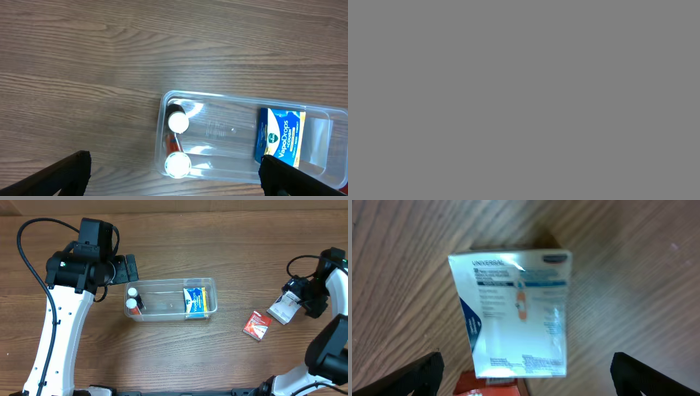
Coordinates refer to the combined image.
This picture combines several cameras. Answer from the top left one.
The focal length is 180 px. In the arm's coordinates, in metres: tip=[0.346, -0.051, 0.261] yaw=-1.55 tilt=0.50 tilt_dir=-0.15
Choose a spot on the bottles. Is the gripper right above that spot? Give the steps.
Bottles: pixel (178, 163)
Spot straight below the gripper: (161, 119)
Error right in the image ≈ 0.012 m
Error up in the image ≈ -0.028 m
Image right, in the arm's axes = (cos(yaw), sin(yaw)) = (cos(-1.55), sin(-1.55)) = (0.021, -1.000)
Image up, in the arm's axes = (-sin(yaw), cos(yaw)) = (1.000, 0.021)
Move = error right × image right + error up × image up = 0.012 × (0.021, -1.000) + (-0.028) × (1.000, 0.021) = (-0.028, -0.013) m
Target = tip + move = (0.346, -0.051) + (-0.028, -0.013) = (0.318, -0.064) m
Length of the move = √((-0.028)² + (-0.013)²) = 0.031 m
Lined up (within 0.02 m)? 0.031 ≥ 0.02, so no
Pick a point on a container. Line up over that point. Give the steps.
Container: pixel (218, 117)
Spot straight below the gripper: (161, 119)
Error right in the image ≈ 0.118 m
Error up in the image ≈ 0.004 m
Image right, in the arm's axes = (cos(yaw), sin(yaw)) = (cos(-1.55), sin(-1.55)) = (0.021, -1.000)
Image up, in the arm's axes = (-sin(yaw), cos(yaw)) = (1.000, 0.021)
Move = error right × image right + error up × image up = 0.118 × (0.021, -1.000) + 0.004 × (1.000, 0.021) = (0.006, -0.118) m
Target = tip + move = (0.346, -0.051) + (0.006, -0.118) = (0.352, -0.169) m
Length of the move = √(0.006² + (-0.118)²) = 0.118 m
Lined up already (within 0.02 m)? 0.118 ≥ 0.02, so no
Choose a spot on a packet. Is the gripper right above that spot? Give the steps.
Packet: pixel (282, 135)
Spot straight below the gripper: (161, 119)
Error right in the image ≈ 0.226 m
Error up in the image ≈ -0.027 m
Image right, in the arm's axes = (cos(yaw), sin(yaw)) = (cos(-1.55), sin(-1.55)) = (0.021, -1.000)
Image up, in the arm's axes = (-sin(yaw), cos(yaw)) = (1.000, 0.021)
Move = error right × image right + error up × image up = 0.226 × (0.021, -1.000) + (-0.027) × (1.000, 0.021) = (-0.022, -0.227) m
Target = tip + move = (0.346, -0.051) + (-0.022, -0.227) = (0.324, -0.278) m
Length of the move = √((-0.022)² + (-0.227)²) = 0.228 m
Lined up (within 0.02 m)? 0.228 ≥ 0.02, so no
